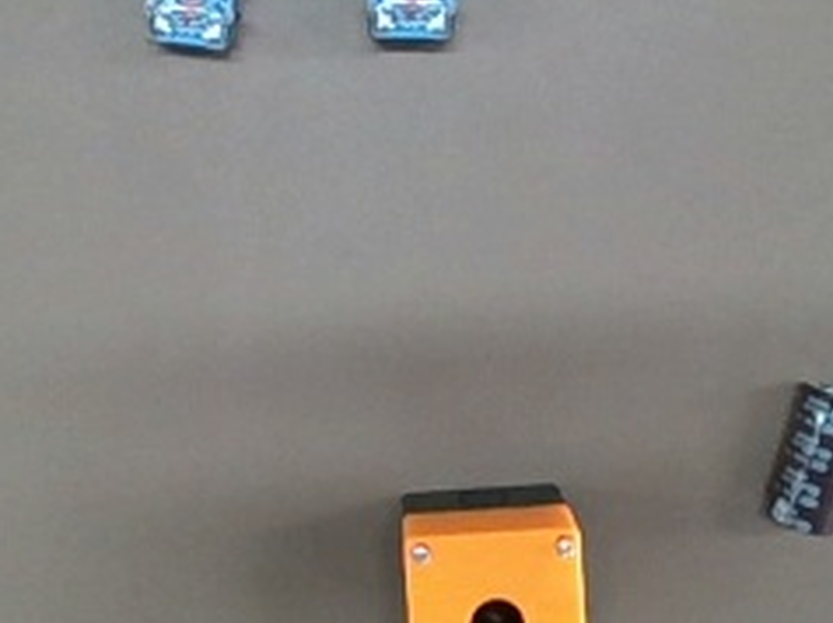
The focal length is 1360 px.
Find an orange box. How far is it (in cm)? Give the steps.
Location: (491, 554)
Edge pixels: (406, 607), (584, 597)
Span in the image = √((584 - 406)² + (607 - 597)²) = 178 px
Real span ≈ 7.3 cm
Depth = focal length × real span / span in the image = 1360 × 7.3 / 178 = 55.8 cm
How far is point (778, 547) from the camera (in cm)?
61.1
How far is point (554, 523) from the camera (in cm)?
56.0
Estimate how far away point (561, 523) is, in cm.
55.9
